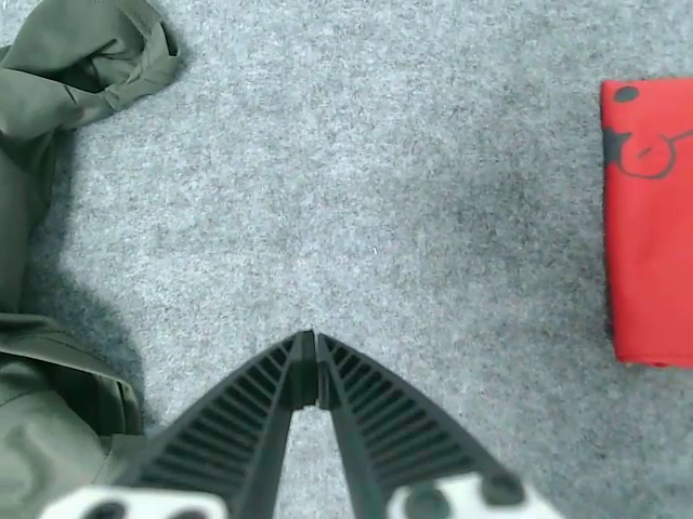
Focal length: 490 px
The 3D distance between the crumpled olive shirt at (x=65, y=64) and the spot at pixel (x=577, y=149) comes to 24.0 cm.
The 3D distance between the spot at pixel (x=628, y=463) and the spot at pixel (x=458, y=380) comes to 9.7 cm.
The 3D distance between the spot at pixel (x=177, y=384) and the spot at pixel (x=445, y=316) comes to 13.6 cm.
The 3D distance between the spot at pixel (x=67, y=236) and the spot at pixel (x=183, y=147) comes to 7.1 cm.
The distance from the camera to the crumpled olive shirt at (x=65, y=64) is 22.6 cm.
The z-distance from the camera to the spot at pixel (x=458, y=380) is 24.0 cm.
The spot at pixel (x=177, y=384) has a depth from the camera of 24.4 cm.
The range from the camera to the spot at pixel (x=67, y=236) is 24.1 cm.
